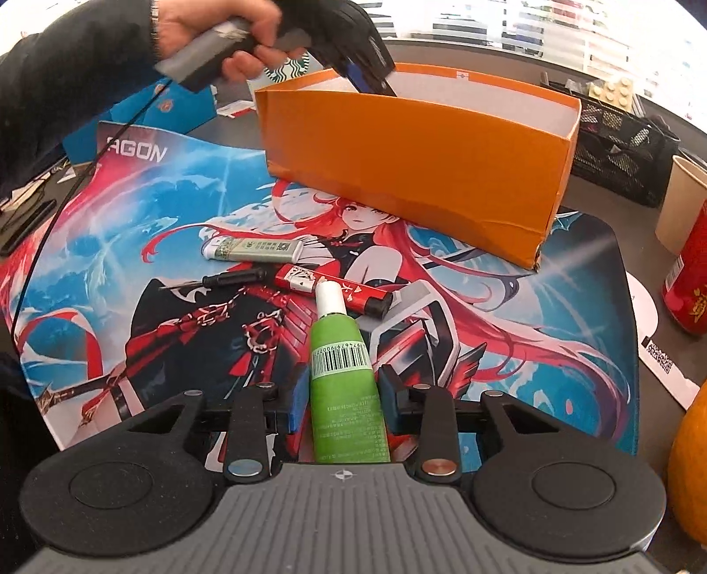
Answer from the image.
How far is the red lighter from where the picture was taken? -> 19.9 cm
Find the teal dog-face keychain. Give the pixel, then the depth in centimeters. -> no teal dog-face keychain in this image
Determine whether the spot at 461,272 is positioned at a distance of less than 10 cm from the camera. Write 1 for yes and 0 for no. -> 0
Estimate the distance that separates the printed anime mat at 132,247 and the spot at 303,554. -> 33.7 cm
